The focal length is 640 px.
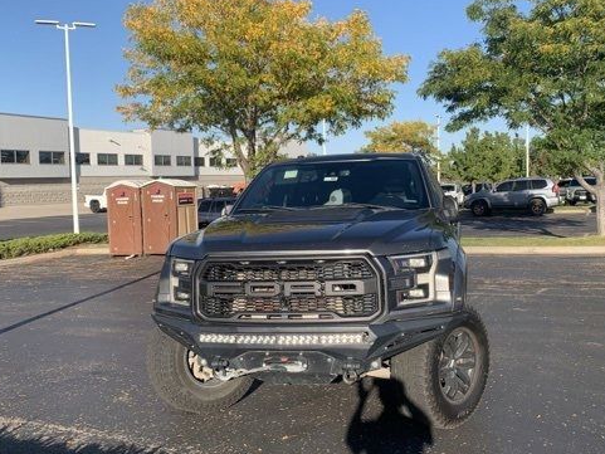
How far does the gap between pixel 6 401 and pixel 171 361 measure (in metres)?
1.64

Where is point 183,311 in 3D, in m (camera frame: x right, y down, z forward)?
(-0.75, 0.53, 4.06)

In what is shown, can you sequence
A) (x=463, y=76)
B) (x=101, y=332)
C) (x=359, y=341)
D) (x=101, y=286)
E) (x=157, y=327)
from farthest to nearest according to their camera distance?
(x=463, y=76) > (x=101, y=286) > (x=101, y=332) > (x=157, y=327) > (x=359, y=341)

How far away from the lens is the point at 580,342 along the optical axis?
20.5ft

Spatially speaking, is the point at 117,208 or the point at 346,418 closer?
the point at 346,418

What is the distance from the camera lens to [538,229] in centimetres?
2075

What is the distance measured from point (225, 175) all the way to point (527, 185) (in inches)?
1827

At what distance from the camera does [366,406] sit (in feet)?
15.3

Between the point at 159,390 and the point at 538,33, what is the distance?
12.3 meters

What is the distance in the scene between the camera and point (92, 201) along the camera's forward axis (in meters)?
42.8

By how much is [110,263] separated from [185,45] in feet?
18.4

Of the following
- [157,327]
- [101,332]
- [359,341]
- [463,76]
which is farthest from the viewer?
[463,76]

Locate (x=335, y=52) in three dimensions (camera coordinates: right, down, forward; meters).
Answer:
(0.89, -4.73, 17.08)

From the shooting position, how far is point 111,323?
7938mm

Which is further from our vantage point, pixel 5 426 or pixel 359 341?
pixel 5 426

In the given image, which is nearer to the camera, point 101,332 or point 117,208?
point 101,332

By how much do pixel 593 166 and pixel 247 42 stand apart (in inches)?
360

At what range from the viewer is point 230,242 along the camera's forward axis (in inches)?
155

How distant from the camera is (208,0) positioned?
17.0 meters

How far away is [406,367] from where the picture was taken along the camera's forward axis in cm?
394

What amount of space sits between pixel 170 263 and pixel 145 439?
46.0 inches

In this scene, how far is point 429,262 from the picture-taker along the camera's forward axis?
384 centimetres

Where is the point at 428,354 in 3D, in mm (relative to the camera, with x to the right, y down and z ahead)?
(774, 781, 3909)
